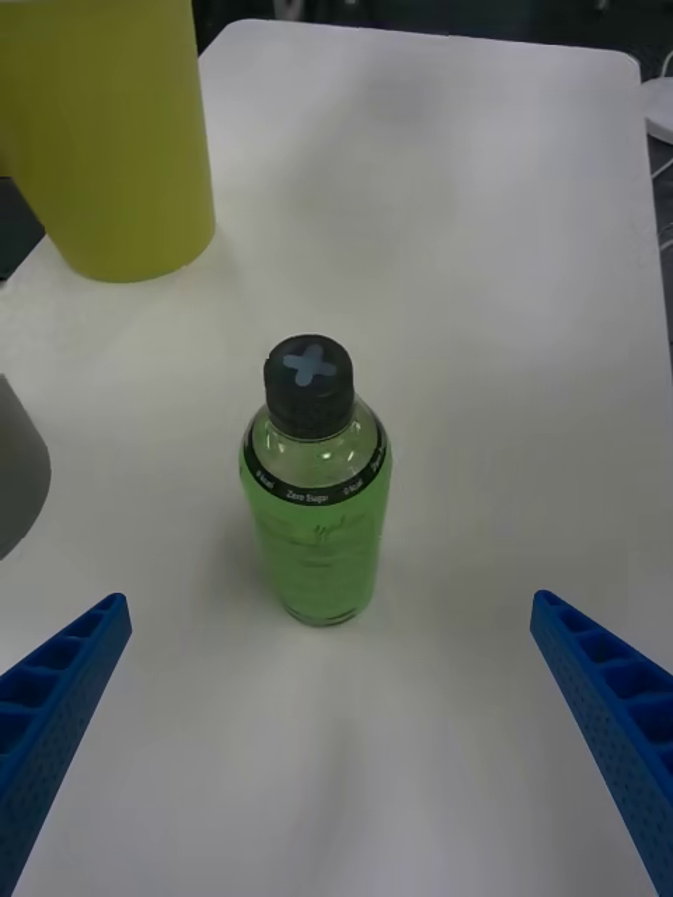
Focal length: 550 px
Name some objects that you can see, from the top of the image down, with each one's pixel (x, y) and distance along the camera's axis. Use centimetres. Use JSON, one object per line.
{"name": "yellow cup", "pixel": [103, 125], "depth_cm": 39.6}
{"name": "green bottle", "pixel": [316, 460], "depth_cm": 20.0}

